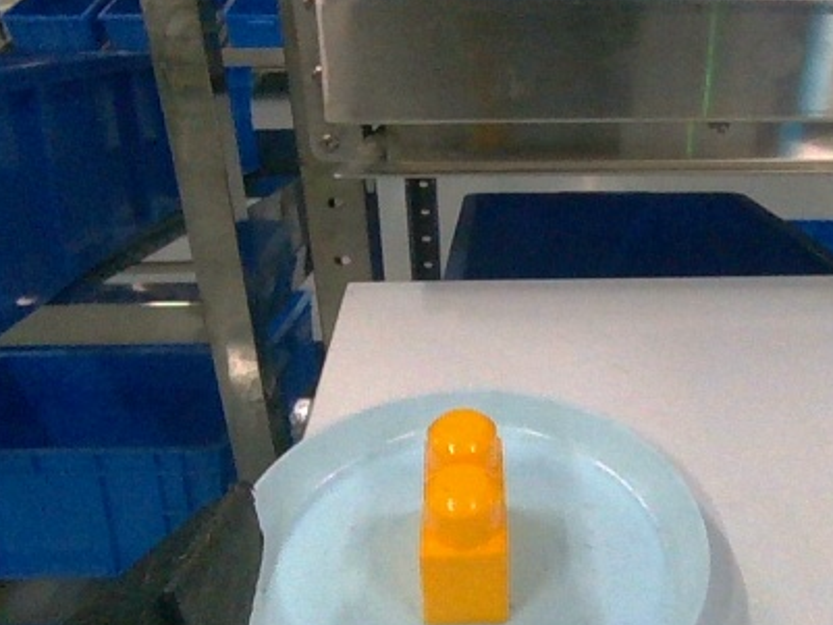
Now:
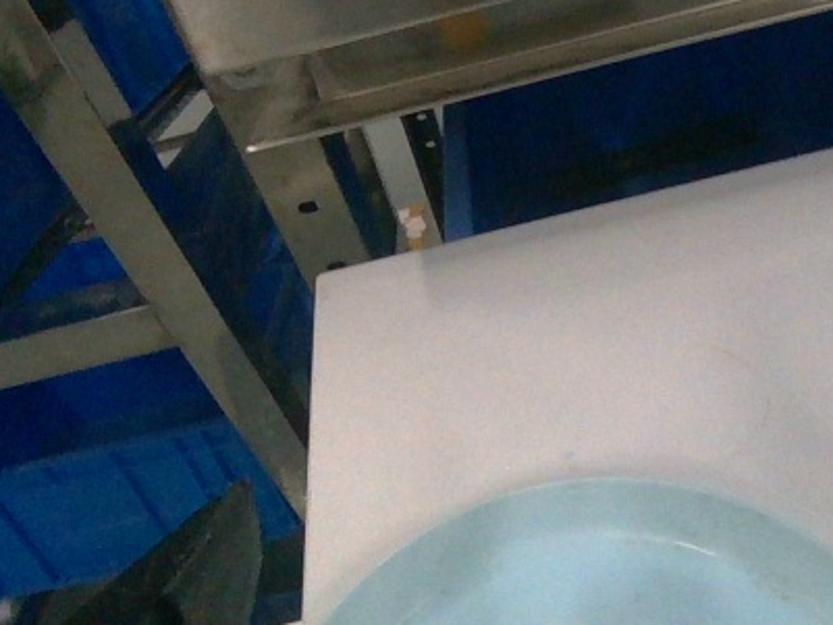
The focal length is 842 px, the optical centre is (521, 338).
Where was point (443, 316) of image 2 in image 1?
[431, 319]
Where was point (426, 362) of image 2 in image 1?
[414, 340]
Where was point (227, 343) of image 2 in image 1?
[249, 348]
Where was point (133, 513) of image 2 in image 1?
[93, 518]
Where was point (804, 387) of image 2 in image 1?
[659, 391]
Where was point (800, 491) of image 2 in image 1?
[640, 437]
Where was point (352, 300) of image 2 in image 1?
[368, 299]
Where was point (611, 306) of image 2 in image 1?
[546, 333]
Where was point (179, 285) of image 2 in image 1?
[231, 290]
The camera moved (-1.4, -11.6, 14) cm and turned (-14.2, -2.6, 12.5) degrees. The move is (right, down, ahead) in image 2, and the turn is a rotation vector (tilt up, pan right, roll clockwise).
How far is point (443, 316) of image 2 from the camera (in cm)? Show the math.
Match in image 1: (431, 319)
Lens distortion: small
Corrected for the turn = (431, 319) rotated by (14.2, 2.6, -12.5) degrees = (442, 124)
Disparity in y = 124 - 316 = -192 px
Pixels from centre = 124 - 338 = -214 px
Depth = (focal length * move down - pixels from centre * move ahead) / disparity = (842 * (-11.6) - (-214) * 14) / (-192) = (-9767.2 - (-2996)) / (-192) = -6771.2 / (-192) = 35.3 cm
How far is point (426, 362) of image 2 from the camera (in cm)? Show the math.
Match in image 1: (414, 340)
Lens distortion: small
Corrected for the turn = (414, 340) rotated by (14.2, 2.6, -12.5) degrees = (430, 149)
Disparity in y = 149 - 362 = -213 px
Pixels from centre = 149 - 338 = -189 px
Depth = (focal length * move down - pixels from centre * move ahead) / disparity = (842 * (-11.6) - (-189) * 14) / (-213) = (-9767.2 - (-2646)) / (-213) = -7121.2 / (-213) = 33.4 cm
